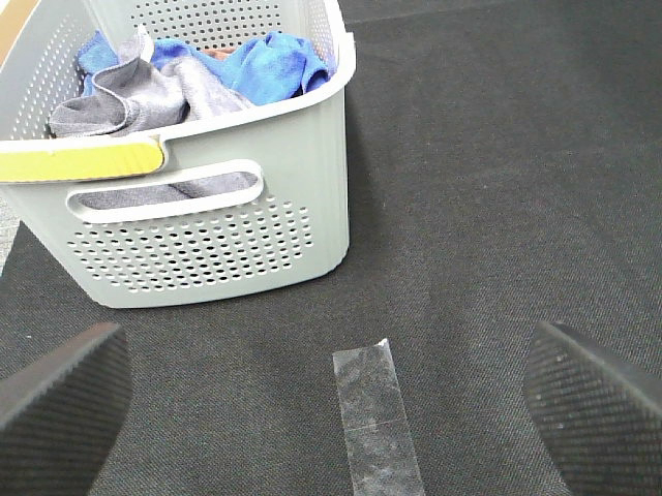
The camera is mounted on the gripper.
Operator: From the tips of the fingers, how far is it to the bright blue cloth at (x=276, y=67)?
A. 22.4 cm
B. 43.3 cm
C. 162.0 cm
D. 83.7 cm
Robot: B
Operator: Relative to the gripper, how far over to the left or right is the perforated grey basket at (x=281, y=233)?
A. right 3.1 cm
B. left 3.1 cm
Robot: B
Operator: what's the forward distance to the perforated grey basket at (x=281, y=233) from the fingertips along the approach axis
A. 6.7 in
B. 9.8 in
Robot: B
